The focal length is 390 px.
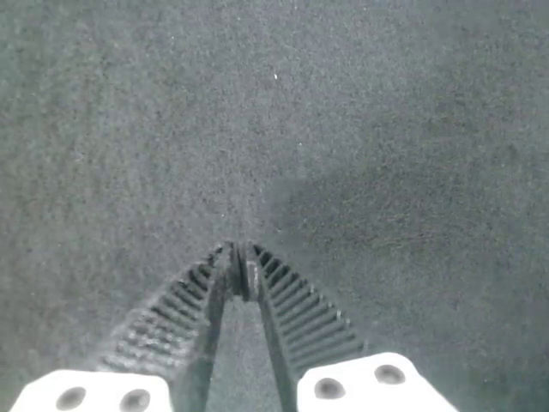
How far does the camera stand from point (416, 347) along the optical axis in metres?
0.154

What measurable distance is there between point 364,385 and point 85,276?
0.399 feet

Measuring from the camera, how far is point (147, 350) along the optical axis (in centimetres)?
8.6

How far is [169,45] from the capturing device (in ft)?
0.508

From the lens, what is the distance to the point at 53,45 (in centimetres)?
15.5

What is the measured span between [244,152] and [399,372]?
0.326 feet

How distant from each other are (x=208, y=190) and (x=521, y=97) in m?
0.129

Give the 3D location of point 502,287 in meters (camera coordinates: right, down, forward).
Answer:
(0.091, 0.034, 0.153)

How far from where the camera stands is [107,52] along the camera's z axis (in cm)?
15.5

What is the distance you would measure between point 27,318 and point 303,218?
4.61 inches

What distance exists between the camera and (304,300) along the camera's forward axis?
104mm

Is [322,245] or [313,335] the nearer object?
[313,335]

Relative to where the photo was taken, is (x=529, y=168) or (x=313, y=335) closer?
(x=313, y=335)

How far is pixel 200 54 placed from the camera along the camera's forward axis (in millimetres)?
155

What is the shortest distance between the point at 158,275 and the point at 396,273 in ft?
0.309

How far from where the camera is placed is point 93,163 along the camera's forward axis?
6.11 inches

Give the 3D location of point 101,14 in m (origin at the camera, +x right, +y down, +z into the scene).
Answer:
(-0.067, -0.074, 0.155)

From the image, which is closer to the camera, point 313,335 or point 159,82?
point 313,335

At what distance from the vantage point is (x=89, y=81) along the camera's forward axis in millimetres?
155

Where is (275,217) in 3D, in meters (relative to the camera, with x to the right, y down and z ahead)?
(0.002, 0.007, 0.154)

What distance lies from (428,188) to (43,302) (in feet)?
0.522
